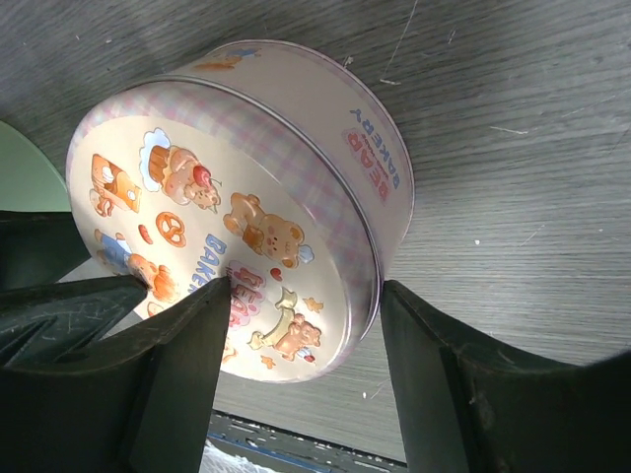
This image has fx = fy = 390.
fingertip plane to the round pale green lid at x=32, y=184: 11.5 cm.
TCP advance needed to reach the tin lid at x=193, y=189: 1.1 cm.
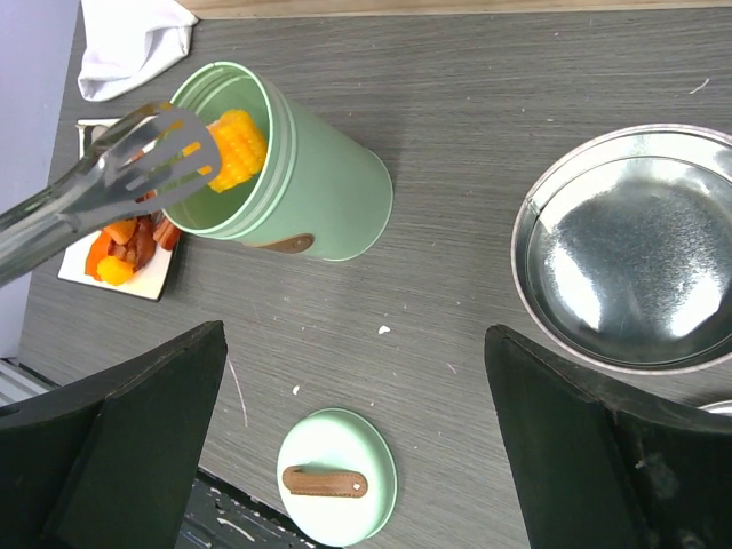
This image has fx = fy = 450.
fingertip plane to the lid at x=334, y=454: 4.2 cm.
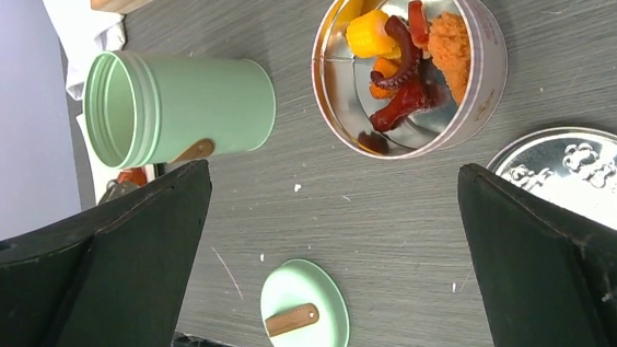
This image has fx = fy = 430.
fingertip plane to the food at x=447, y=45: 14.6 cm.
